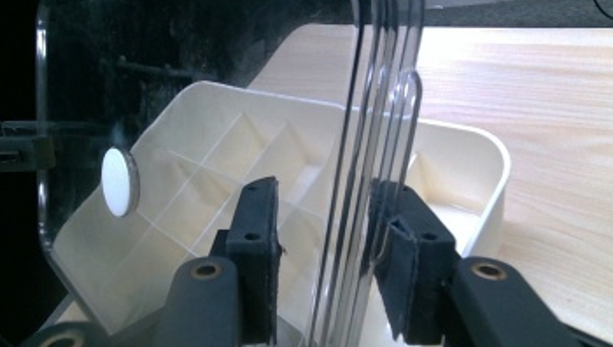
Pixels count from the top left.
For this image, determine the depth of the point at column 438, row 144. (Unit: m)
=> 0.219
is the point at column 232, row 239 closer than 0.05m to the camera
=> no
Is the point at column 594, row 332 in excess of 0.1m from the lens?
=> yes
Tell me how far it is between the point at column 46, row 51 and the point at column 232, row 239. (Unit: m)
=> 0.270
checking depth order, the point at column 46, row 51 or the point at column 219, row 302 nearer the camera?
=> point at column 219, row 302
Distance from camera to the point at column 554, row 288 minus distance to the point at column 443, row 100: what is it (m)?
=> -0.111
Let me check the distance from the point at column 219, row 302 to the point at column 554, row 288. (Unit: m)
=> 0.215
